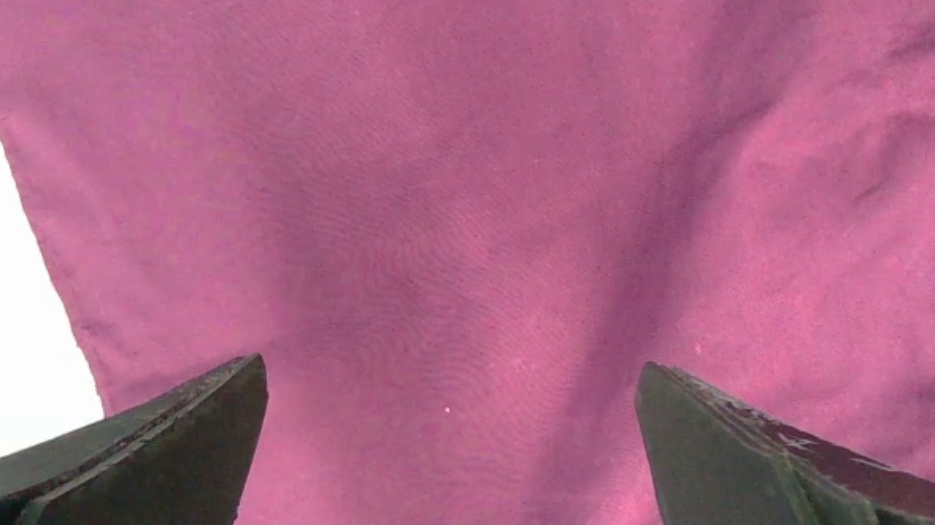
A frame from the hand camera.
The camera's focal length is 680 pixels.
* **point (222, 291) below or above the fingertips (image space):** above
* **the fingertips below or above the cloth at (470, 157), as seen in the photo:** below
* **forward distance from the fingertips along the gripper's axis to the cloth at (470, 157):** 125 millimetres
